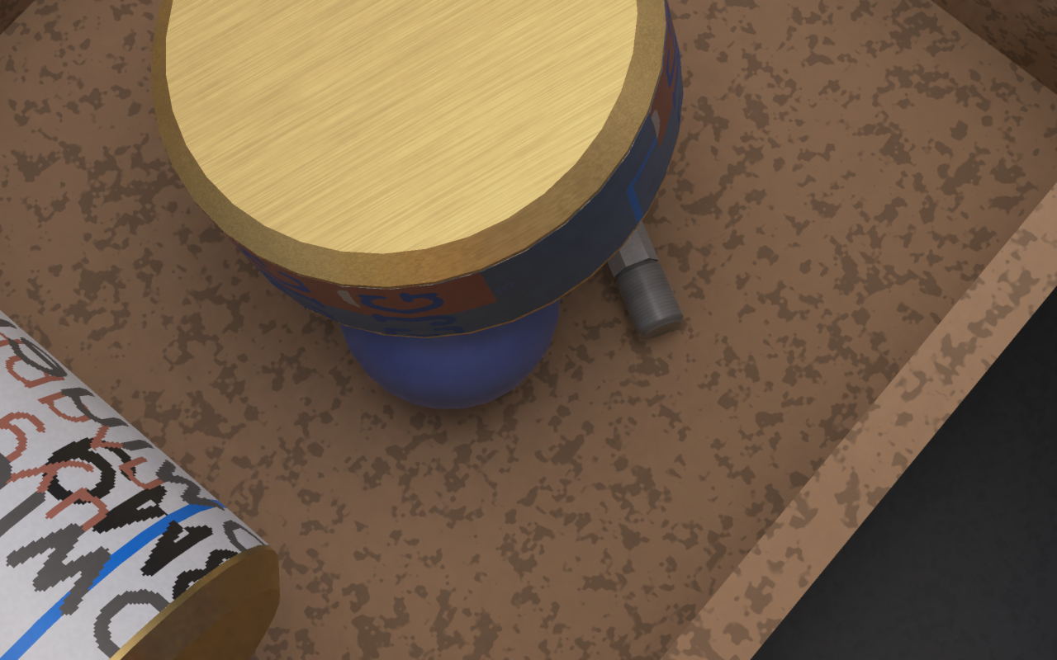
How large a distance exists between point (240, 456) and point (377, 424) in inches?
1.04

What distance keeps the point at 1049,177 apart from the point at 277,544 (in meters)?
0.165

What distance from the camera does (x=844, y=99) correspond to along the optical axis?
0.384 metres

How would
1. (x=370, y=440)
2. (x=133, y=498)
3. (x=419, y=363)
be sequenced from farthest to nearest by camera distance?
1. (x=370, y=440)
2. (x=419, y=363)
3. (x=133, y=498)

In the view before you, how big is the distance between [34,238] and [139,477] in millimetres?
122

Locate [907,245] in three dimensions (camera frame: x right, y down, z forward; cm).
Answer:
(7.3, -1.6, 37.6)

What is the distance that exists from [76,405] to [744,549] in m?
0.138

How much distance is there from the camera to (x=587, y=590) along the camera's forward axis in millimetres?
359

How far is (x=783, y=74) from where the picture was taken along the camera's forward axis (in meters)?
0.386

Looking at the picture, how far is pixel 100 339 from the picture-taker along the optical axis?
37.2cm

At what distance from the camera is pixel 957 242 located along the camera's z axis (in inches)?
14.82

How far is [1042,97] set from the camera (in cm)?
38.4

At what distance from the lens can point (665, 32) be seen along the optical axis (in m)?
0.305

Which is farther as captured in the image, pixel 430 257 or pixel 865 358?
pixel 865 358

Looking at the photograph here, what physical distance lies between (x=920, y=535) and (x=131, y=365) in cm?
15.3

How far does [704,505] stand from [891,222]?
6.7cm

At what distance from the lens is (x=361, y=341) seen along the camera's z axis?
34.2 cm

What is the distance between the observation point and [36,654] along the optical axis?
0.246 meters

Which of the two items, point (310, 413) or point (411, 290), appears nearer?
point (411, 290)

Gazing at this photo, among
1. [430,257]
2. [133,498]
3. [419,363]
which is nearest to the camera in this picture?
[133,498]

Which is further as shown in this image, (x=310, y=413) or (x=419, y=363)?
(x=310, y=413)

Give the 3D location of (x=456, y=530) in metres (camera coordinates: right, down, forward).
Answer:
(-0.013, 0.037, 0.362)

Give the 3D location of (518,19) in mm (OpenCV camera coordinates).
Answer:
(-2, -49, 305)
